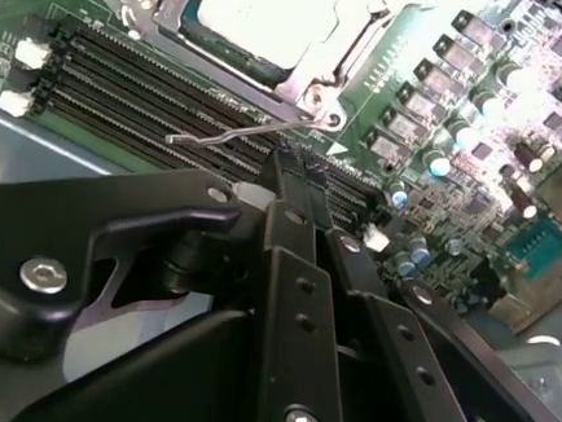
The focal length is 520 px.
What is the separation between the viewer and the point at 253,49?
178 mm

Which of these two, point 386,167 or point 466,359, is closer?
point 466,359

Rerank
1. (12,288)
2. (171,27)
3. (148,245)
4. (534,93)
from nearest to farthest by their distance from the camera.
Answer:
(12,288) < (148,245) < (171,27) < (534,93)

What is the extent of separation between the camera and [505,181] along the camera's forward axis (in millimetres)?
218

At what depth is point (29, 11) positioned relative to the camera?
6.96 inches

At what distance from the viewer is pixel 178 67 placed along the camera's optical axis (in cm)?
18.8

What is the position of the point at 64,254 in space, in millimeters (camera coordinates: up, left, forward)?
(-6, 32, 75)

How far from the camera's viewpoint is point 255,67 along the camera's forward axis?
0.615ft

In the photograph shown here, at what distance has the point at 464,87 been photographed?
19.5 cm

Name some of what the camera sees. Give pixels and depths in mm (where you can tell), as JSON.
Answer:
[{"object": "thin steel-wire locking lever", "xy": [225, 135]}, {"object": "silvery frame-shaped cpu cover", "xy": [377, 11], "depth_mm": 177}]

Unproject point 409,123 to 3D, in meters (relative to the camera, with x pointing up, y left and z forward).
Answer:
(0.033, -0.048, 0.196)

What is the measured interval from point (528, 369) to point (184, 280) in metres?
0.15

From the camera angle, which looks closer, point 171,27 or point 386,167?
point 171,27

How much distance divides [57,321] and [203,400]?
0.073 ft

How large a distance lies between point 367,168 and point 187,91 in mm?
79

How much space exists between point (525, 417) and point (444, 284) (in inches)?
6.33

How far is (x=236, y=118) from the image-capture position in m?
0.20

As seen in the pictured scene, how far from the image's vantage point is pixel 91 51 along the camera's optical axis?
183 millimetres
